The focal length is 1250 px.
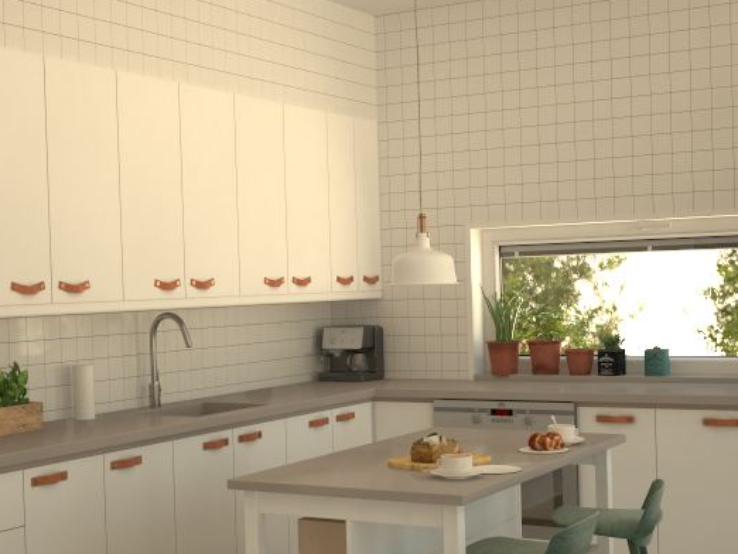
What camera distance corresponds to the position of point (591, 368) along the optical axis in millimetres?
6327

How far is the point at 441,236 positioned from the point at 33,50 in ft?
8.88

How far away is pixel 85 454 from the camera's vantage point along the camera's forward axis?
4.43m

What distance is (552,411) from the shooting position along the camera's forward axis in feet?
18.9

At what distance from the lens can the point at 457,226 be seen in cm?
662

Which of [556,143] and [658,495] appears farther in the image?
[556,143]

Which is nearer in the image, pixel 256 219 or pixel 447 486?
pixel 447 486

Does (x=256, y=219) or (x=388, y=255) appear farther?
(x=388, y=255)

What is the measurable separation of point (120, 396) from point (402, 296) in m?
1.90

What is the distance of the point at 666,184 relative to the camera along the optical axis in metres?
6.07

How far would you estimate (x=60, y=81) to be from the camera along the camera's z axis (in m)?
4.68

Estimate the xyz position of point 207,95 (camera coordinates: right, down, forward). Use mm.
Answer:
(-708, -793, 5484)

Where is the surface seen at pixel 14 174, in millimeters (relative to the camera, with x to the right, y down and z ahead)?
(-1268, -367, 4465)

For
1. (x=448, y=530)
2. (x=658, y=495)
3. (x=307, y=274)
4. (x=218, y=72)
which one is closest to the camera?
(x=448, y=530)

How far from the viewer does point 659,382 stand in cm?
609

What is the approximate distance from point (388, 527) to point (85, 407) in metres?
1.71

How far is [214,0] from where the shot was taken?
556 cm

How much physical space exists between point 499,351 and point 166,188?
210 cm

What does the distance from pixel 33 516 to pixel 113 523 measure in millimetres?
416

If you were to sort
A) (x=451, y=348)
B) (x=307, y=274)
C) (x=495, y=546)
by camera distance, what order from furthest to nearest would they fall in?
(x=451, y=348) → (x=307, y=274) → (x=495, y=546)

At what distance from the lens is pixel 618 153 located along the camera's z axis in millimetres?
6188

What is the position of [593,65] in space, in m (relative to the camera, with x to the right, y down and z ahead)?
(1.10, -1.04, 6.25)

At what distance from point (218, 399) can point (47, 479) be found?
166cm
